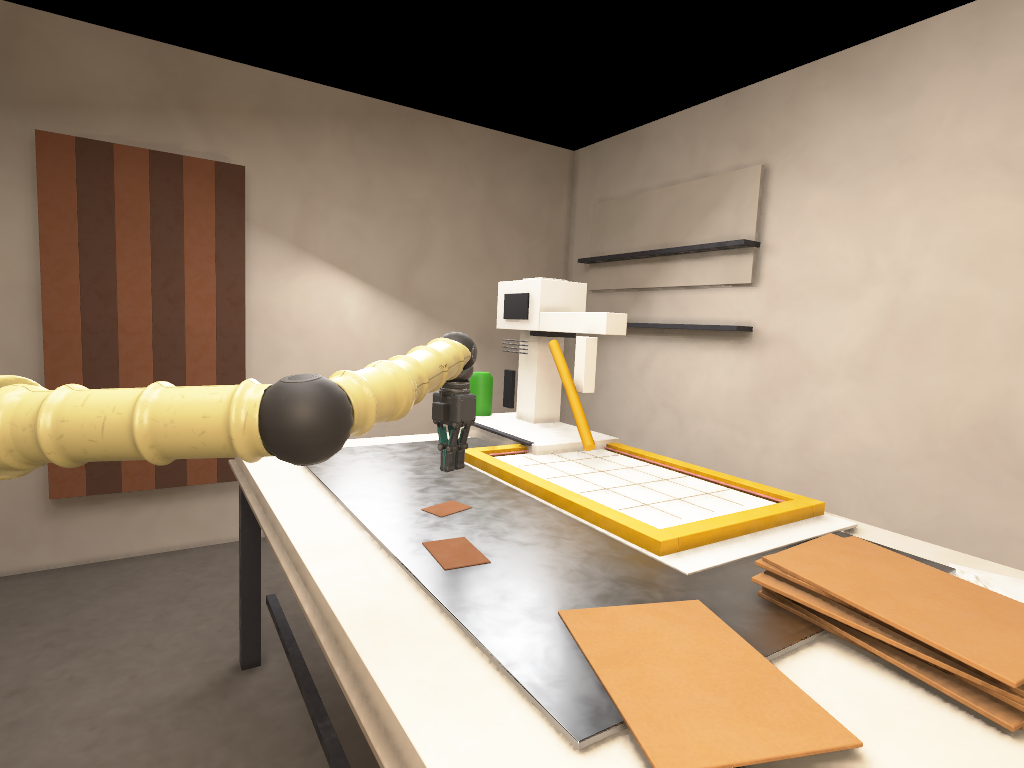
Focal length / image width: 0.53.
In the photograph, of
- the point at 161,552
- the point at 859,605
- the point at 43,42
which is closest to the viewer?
the point at 859,605

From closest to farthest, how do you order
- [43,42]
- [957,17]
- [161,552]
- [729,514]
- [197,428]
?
1. [197,428]
2. [729,514]
3. [957,17]
4. [43,42]
5. [161,552]

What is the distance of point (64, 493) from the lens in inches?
97.38

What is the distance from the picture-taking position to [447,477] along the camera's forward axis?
1581 mm

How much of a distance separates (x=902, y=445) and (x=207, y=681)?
263.1 centimetres

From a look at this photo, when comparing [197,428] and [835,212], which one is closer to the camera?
[197,428]

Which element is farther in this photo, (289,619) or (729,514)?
(289,619)

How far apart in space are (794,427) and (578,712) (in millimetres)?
2265

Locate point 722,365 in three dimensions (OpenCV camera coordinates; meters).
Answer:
(1.072, -0.094, 2.864)

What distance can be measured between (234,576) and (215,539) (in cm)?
43.5

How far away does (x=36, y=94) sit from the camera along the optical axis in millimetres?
2346

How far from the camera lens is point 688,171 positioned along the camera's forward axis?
119.12 inches

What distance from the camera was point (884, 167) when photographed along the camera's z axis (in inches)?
87.35

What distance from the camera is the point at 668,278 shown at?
10.211 feet

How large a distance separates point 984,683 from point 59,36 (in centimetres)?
350.4

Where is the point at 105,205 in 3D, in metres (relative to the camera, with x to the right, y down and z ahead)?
(-1.762, -0.774, 2.438)

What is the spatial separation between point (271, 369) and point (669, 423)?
7.154 ft

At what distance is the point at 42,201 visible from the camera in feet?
7.631

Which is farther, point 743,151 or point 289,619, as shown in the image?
point 743,151

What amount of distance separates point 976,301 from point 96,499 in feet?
12.177

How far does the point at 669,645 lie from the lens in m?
0.772

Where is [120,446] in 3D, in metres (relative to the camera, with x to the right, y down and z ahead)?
(-0.472, 0.075, 0.678)

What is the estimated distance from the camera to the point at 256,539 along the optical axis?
1867 mm
